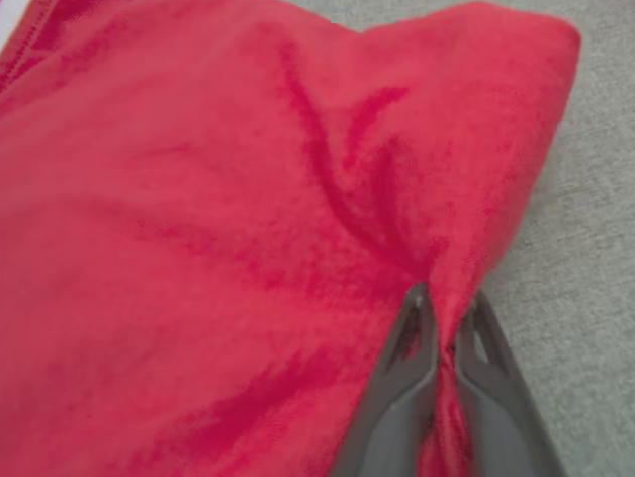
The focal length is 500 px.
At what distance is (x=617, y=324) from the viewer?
95 millimetres

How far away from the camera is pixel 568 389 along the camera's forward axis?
9.2 cm

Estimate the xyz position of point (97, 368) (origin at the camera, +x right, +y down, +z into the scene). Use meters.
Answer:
(-0.042, 0.025, 0.107)

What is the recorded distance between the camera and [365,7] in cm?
17.7

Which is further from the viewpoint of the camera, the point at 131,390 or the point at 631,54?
the point at 631,54

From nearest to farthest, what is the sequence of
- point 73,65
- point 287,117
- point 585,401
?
point 585,401
point 287,117
point 73,65

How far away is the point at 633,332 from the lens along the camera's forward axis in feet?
0.30

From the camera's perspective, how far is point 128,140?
131 millimetres

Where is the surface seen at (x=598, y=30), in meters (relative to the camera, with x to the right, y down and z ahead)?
(0.084, -0.064, 0.139)

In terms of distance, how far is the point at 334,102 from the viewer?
11.5 cm

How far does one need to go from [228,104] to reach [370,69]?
0.04 metres

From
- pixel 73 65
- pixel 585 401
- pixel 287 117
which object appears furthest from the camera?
pixel 73 65

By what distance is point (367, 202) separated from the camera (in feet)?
0.35

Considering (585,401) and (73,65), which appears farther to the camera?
(73,65)

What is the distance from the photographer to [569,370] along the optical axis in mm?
94

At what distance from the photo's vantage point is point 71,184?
12.9cm

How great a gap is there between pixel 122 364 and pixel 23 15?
12.7 cm

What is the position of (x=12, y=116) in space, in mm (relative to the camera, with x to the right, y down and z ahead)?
(-83, -34, 158)

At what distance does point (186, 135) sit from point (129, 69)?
0.141ft

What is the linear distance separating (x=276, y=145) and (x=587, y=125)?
0.08 meters

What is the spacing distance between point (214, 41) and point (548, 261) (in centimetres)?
10.5

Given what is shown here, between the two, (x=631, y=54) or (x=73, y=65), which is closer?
(x=631, y=54)

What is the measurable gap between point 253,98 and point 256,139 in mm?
11
